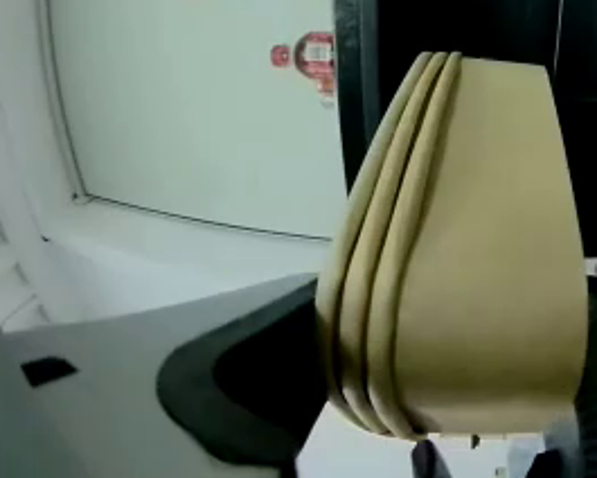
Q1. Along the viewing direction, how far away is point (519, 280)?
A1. About 7 centimeters

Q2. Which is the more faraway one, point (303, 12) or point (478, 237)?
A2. Point (303, 12)

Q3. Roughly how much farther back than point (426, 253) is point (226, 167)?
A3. About 103 centimeters

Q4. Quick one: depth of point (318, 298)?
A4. About 8 centimeters

